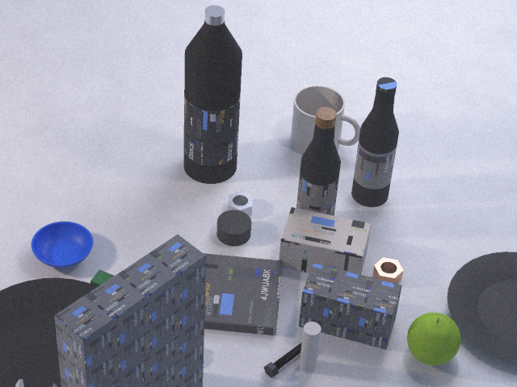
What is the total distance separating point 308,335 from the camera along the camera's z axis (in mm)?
1683

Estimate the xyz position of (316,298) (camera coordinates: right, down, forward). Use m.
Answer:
(0.082, 0.149, 1.746)

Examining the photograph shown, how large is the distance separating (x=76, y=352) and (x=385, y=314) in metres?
0.481

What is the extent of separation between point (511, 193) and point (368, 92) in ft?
1.097

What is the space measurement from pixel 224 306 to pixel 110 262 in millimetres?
200

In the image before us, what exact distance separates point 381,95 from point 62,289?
1.819 ft

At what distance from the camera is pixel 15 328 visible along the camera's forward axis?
1765 millimetres

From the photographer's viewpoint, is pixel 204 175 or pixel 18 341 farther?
pixel 204 175

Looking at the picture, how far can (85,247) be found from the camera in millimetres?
1879

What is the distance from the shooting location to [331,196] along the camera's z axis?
1.876 meters

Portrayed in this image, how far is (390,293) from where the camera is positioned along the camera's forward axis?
1.750 meters

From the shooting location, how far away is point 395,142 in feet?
6.260

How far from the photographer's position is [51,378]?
5.589ft

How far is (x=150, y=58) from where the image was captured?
7.357 feet

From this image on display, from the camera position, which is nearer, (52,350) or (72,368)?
(72,368)

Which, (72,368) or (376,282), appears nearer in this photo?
(72,368)

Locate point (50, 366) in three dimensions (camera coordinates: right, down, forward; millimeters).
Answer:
(-290, 241, 1719)

